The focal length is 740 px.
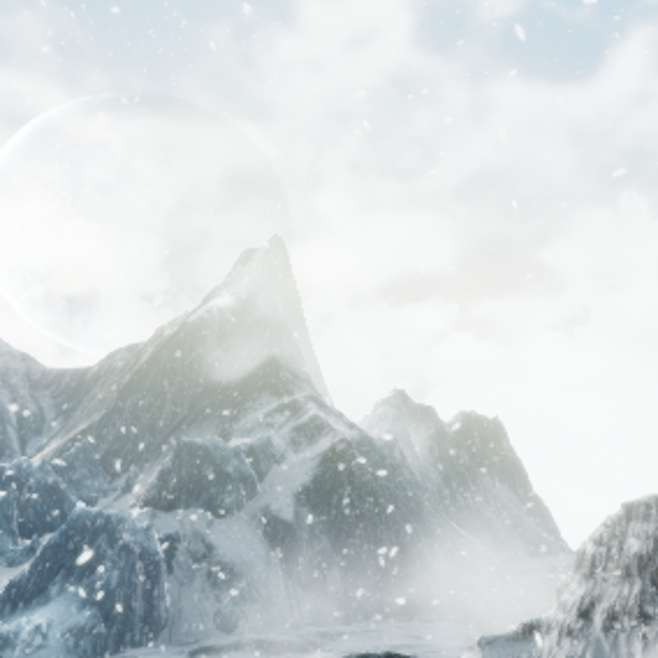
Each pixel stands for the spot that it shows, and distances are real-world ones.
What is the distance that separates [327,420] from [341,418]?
272cm

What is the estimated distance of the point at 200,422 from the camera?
58.3 m

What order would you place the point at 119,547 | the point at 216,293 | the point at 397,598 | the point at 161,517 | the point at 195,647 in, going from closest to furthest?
the point at 195,647 → the point at 119,547 → the point at 397,598 → the point at 161,517 → the point at 216,293

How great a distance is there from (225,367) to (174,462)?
20003 mm

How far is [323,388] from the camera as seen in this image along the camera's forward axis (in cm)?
7077

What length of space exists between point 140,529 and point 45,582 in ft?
15.2

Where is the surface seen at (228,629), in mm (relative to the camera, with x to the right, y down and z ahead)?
(-4081, 13147, 34335)

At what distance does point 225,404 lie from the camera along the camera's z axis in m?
59.6

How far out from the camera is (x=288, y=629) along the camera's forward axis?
33598 mm

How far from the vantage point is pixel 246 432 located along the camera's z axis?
52.2 meters

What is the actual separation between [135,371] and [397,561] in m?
31.1

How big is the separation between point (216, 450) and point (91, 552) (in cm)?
1055

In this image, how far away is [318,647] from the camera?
28.4 metres

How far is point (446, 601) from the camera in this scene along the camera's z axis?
3893 cm

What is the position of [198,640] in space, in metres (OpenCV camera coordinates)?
(-4.76, 12.07, 30.56)

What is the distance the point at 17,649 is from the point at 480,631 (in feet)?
58.2

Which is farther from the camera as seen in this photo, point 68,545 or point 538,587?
point 538,587

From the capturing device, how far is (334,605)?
37.2 meters

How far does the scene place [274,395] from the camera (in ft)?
188

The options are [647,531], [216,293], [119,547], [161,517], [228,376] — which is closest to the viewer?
[647,531]

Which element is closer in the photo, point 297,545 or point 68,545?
point 68,545

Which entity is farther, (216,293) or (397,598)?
(216,293)

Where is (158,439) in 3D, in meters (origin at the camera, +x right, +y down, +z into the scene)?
(-12.02, 8.11, 57.73)
